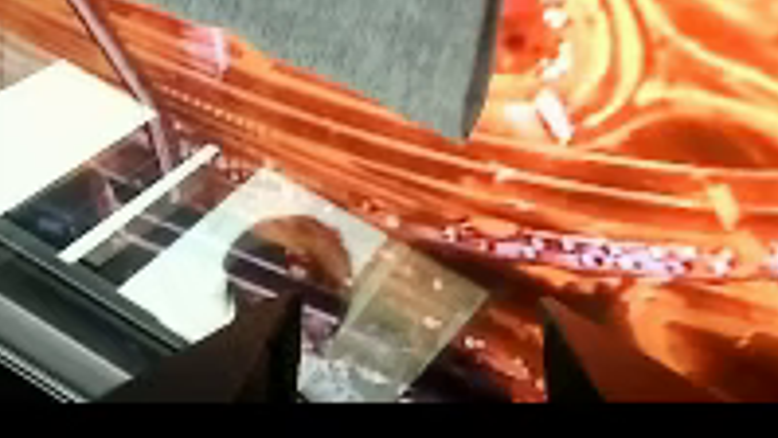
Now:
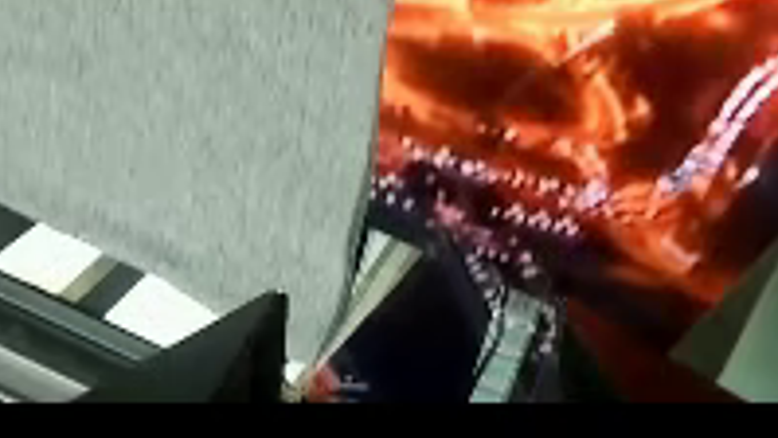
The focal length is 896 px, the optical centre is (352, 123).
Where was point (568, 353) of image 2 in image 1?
on the gripper
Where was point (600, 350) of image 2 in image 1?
on the gripper
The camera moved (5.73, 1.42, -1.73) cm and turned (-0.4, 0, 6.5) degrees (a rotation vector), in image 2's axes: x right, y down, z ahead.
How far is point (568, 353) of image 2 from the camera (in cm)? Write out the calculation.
Same point in image 1: it moves with the camera, so can't triangulate
Depth ≈ 14.6 cm
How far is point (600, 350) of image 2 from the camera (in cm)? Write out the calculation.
Same point in image 1: it moves with the camera, so can't triangulate
Depth ≈ 13.4 cm
